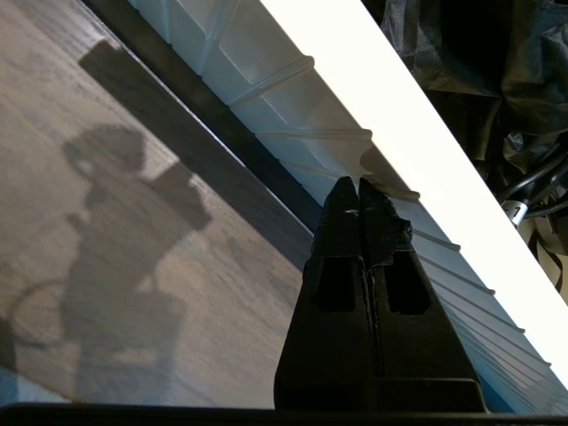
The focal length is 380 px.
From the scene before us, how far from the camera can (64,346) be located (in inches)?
19.17

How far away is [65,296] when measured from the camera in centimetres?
48.2

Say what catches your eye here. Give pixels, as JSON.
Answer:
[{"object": "cabinet drawer", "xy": [414, 177]}, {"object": "crumpled black bag", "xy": [507, 71]}]

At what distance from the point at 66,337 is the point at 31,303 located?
57 millimetres

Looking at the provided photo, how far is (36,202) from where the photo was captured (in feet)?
1.51

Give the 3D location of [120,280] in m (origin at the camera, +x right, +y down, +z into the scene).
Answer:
(-0.203, 0.084, 0.499)

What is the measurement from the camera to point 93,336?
0.50 m

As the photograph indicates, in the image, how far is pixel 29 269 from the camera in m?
0.47

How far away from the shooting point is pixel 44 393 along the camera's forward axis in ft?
1.58

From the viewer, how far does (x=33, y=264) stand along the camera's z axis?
46.7cm

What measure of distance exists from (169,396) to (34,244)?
0.26 m

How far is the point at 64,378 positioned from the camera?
0.49 metres

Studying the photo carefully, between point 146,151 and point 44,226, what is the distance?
0.14m

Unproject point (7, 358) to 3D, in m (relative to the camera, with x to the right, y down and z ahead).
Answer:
(-0.314, 0.166, 0.466)

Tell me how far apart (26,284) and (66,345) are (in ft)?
0.29
